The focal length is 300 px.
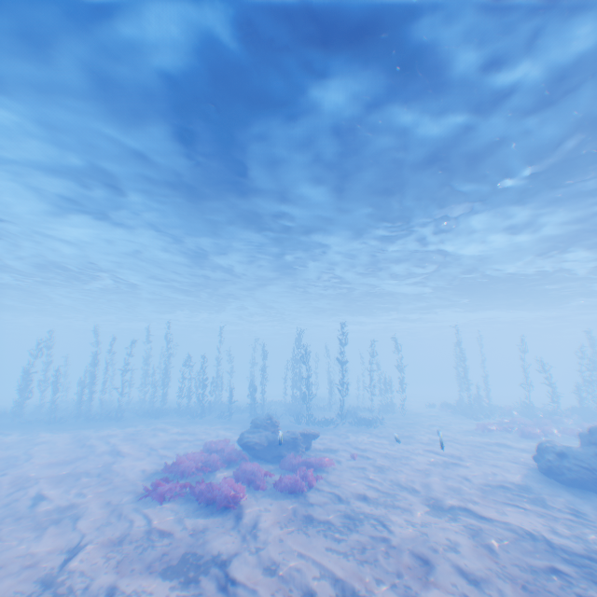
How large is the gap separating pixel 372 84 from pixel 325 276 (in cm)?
1974

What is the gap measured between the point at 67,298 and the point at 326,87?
42.8 meters

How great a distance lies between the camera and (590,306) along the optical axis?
4131cm

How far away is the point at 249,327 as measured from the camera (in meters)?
66.4

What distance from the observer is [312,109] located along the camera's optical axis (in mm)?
9883

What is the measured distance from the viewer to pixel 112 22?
24.3 ft

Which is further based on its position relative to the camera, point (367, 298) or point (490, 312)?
point (490, 312)

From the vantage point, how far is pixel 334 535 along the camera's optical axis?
8.00 meters

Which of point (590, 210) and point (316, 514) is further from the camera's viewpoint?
point (590, 210)

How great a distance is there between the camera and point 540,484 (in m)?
11.6

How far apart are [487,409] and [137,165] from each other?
107 ft

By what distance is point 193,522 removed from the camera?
862cm

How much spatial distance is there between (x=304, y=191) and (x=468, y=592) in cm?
1436

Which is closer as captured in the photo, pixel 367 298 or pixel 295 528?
pixel 295 528

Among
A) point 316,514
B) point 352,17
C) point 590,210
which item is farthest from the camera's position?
point 590,210

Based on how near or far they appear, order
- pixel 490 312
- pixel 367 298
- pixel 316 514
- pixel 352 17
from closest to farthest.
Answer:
pixel 352 17, pixel 316 514, pixel 367 298, pixel 490 312

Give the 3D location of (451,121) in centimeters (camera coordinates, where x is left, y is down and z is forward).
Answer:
(-532, -613, 1034)

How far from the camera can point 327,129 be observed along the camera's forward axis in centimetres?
1070

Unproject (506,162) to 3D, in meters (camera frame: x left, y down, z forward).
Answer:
(-8.62, -5.64, 12.40)

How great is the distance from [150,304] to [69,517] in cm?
3596

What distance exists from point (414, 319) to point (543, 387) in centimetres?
4111

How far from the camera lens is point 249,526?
27.7 ft

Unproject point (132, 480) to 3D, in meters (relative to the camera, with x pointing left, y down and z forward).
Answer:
(6.51, 7.17, 11.73)
